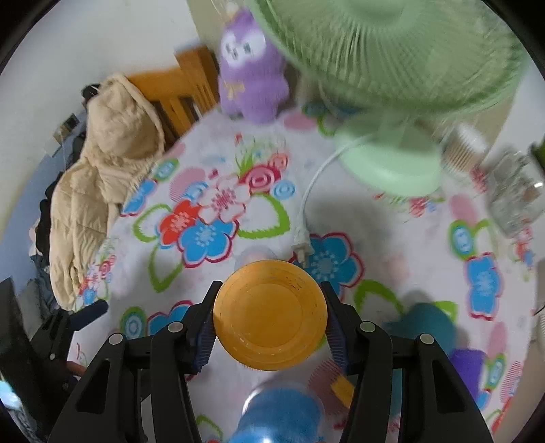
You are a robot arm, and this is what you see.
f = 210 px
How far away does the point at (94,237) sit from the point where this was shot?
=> 34.4 cm.
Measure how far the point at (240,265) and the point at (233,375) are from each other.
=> 11.6 cm.
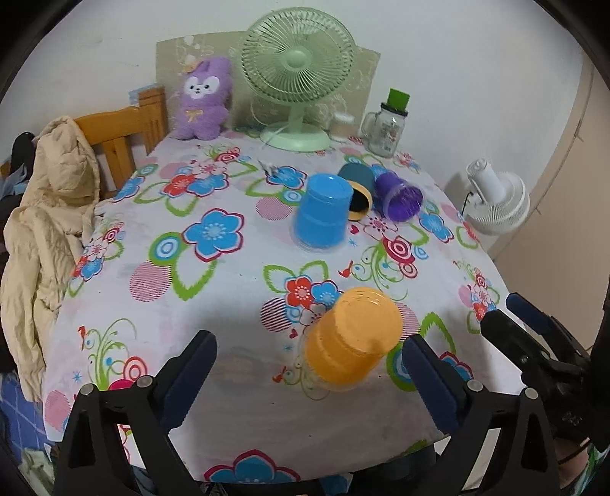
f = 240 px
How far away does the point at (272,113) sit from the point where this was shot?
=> 54.4 cm.
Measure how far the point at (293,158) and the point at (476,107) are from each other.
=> 71.2 cm.
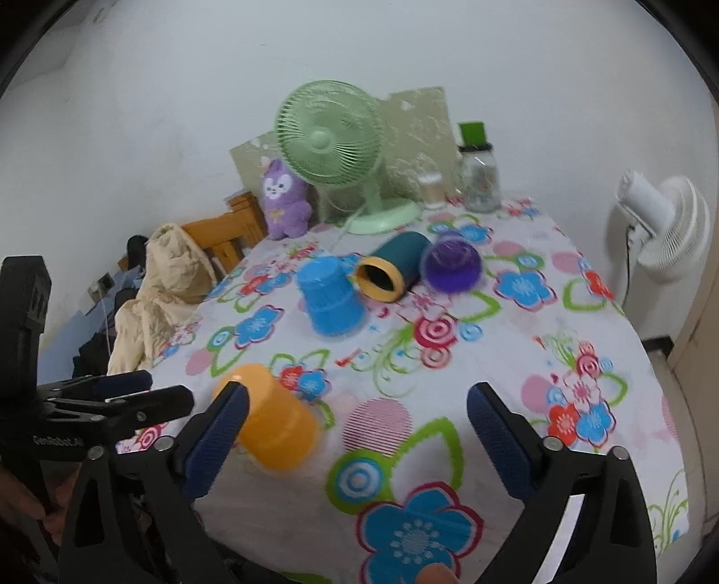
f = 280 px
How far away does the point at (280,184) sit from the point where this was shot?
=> 62.1 cm.
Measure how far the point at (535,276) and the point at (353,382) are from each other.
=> 26.7 cm.
